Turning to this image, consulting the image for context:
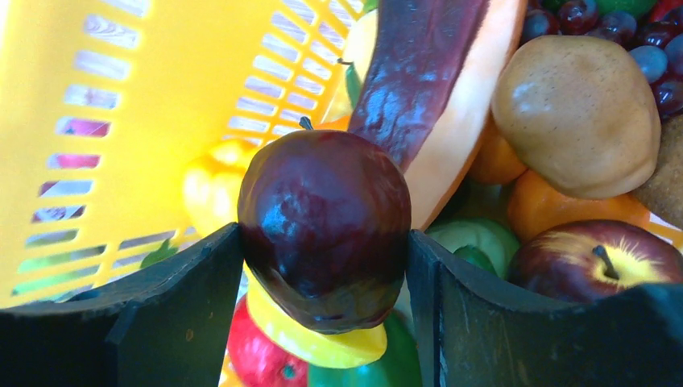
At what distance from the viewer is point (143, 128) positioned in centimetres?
18.8

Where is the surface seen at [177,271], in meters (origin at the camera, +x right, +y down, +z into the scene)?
(-0.044, 0.022, 0.094)

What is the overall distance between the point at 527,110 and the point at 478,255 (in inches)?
2.86

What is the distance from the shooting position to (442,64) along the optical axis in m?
0.188

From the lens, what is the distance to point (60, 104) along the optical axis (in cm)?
15.1

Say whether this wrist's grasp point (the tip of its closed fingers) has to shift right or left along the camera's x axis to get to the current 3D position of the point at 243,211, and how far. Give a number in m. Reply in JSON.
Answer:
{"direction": "left", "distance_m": 0.030}

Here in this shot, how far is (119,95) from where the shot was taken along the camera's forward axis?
0.555ft

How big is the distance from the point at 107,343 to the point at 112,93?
144 millimetres

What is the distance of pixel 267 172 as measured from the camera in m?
0.124

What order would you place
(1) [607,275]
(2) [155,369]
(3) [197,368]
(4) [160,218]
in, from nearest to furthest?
(2) [155,369] < (3) [197,368] < (1) [607,275] < (4) [160,218]

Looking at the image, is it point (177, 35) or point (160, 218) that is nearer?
point (177, 35)

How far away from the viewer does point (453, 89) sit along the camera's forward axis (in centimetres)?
18.6

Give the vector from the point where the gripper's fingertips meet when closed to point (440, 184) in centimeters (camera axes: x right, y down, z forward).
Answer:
(6.4, -2.2, 4.7)

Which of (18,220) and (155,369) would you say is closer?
(155,369)

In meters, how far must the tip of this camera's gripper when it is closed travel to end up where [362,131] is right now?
0.087

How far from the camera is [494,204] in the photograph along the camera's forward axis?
0.246 meters

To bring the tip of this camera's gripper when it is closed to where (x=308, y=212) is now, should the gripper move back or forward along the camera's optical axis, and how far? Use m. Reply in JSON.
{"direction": "back", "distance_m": 0.034}

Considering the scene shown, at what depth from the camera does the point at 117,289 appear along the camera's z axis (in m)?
0.080

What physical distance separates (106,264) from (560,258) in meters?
0.256

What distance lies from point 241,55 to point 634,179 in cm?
22.0

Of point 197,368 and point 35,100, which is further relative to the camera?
point 35,100

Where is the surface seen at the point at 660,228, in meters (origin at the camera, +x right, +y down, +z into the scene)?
(0.165, 0.019, 0.175)

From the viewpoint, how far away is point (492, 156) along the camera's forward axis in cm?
21.4

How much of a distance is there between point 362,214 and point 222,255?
51mm

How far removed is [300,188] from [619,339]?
92mm

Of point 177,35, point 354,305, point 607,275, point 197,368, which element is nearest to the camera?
point 197,368

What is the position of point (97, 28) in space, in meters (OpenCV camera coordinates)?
(-0.104, -0.070, 0.148)
